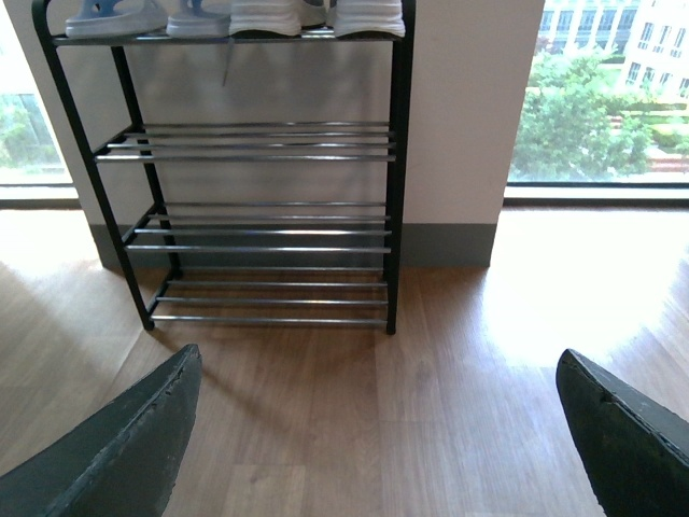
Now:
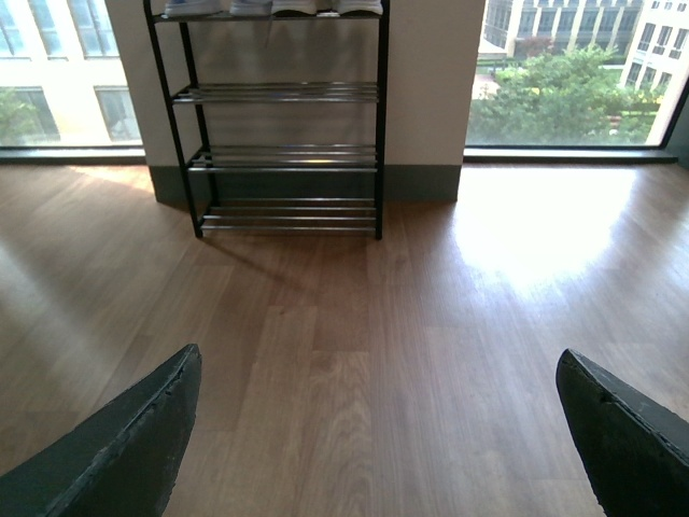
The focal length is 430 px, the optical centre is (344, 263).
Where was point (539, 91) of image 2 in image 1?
[539, 91]
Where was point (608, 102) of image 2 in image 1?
[609, 103]
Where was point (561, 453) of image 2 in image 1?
[565, 455]
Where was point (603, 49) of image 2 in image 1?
[602, 48]
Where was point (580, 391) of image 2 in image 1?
on the gripper
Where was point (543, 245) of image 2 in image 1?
[544, 245]
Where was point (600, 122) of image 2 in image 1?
[601, 122]
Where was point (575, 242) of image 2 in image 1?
[576, 243]
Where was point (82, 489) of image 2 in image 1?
on the gripper
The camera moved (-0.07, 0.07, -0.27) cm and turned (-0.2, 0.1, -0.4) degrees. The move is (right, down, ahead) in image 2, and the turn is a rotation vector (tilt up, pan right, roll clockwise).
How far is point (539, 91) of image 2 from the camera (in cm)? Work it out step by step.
Match in image 1: (539, 91)
Lens distortion: small
With the camera's turn undone = (539, 91) rotated by (0.2, -0.1, 0.4) degrees = (540, 91)
Shift in x = 540 - 539 = 1 px, too small to triangulate
Depth: about 136.7 cm
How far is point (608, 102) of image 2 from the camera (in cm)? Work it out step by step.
Match in image 1: (609, 103)
Lens distortion: small
With the camera's turn undone = (609, 103) rotated by (0.2, -0.1, 0.4) degrees = (609, 103)
Shift in x = 609 - 608 = 1 px, too small to triangulate
Depth: about 137.2 cm
